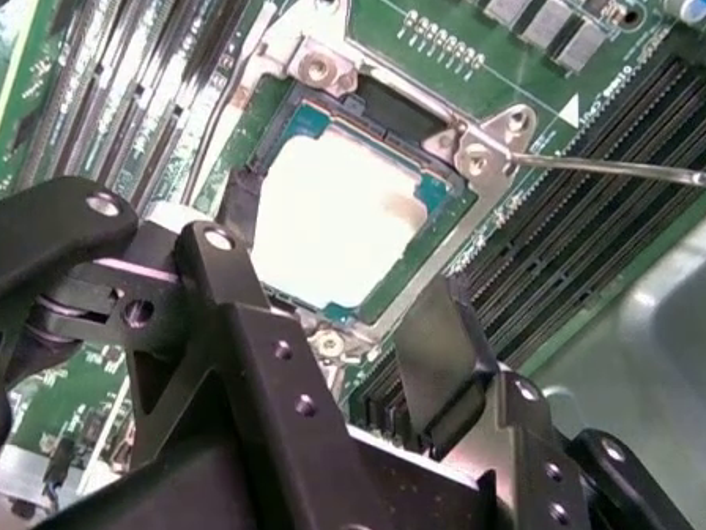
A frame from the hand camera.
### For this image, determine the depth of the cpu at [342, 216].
About 16.4 cm.

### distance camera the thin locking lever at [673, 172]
About 12.1 cm.

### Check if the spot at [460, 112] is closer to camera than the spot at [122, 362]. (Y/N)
Y.

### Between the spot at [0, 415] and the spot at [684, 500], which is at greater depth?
The spot at [684, 500].

